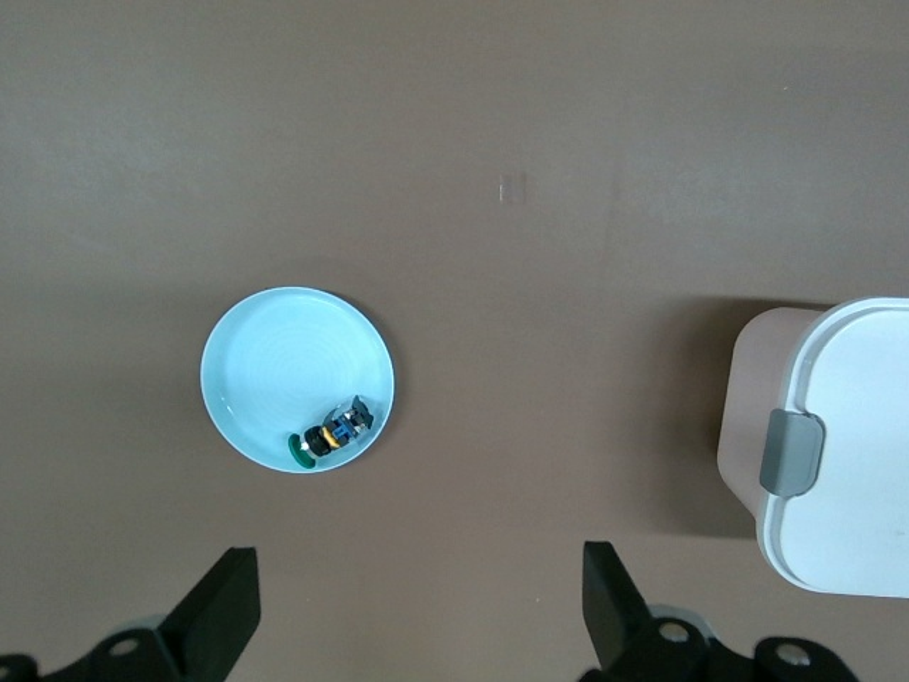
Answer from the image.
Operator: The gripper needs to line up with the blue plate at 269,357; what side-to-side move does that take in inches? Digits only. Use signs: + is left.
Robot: 7
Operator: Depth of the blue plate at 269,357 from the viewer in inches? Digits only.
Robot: 21
